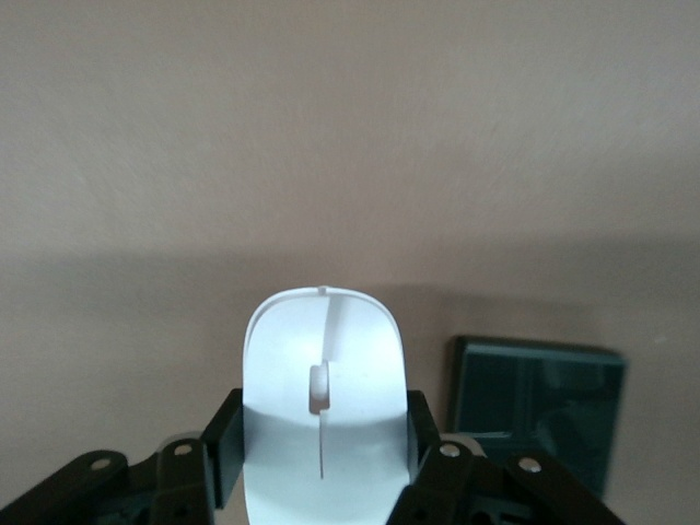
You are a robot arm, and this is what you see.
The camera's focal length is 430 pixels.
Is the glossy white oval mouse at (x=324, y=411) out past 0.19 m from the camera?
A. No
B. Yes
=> A
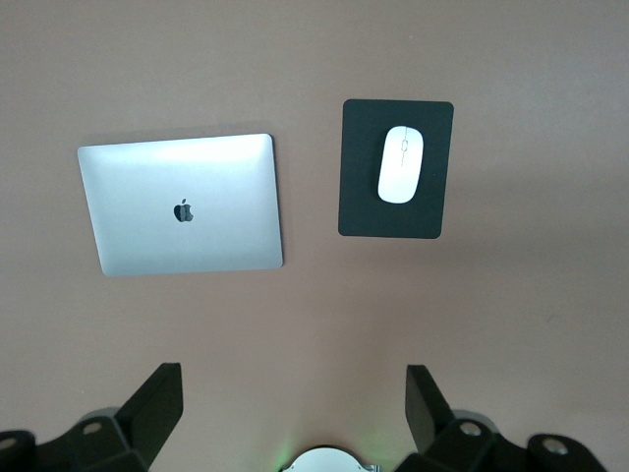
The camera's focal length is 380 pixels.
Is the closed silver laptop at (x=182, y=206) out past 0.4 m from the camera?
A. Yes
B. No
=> A
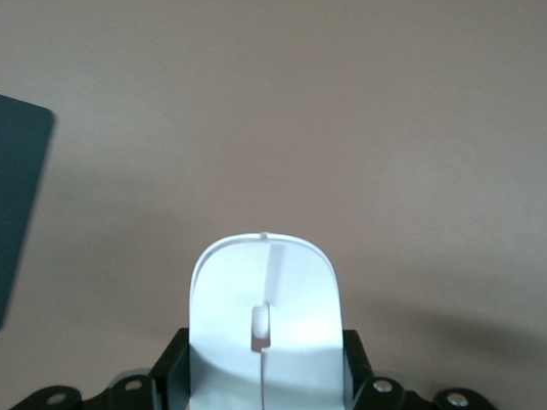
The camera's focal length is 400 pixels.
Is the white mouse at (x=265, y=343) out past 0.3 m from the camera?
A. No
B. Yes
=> A
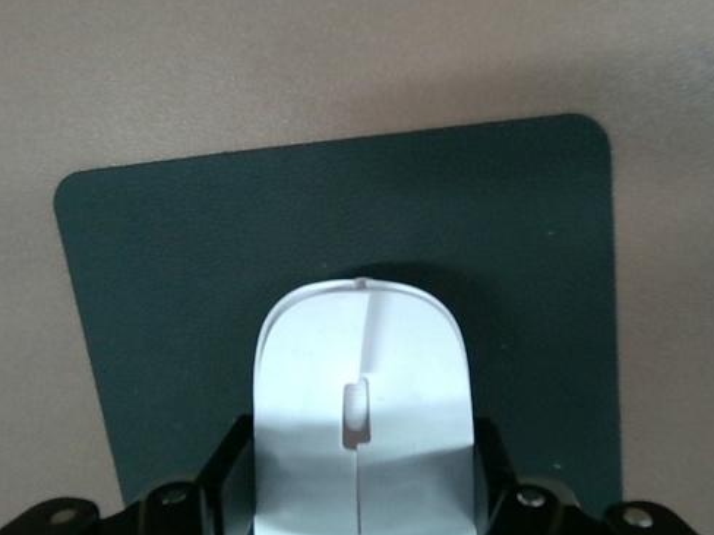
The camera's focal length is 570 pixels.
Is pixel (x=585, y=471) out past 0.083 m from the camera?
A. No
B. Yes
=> B
